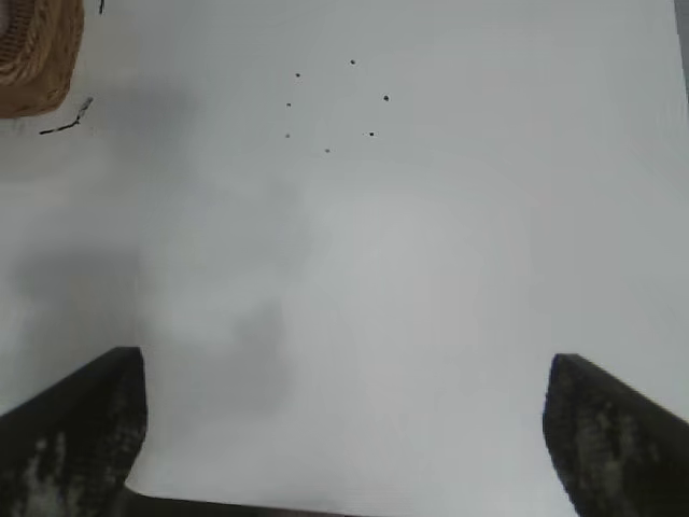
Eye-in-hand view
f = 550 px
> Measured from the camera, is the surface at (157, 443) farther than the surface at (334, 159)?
nope
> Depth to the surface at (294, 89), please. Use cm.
It's about 43.6 cm away.
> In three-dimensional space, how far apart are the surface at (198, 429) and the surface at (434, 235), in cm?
Around 20.4 cm.
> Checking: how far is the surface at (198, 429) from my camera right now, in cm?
I'd estimate 35.0 cm.
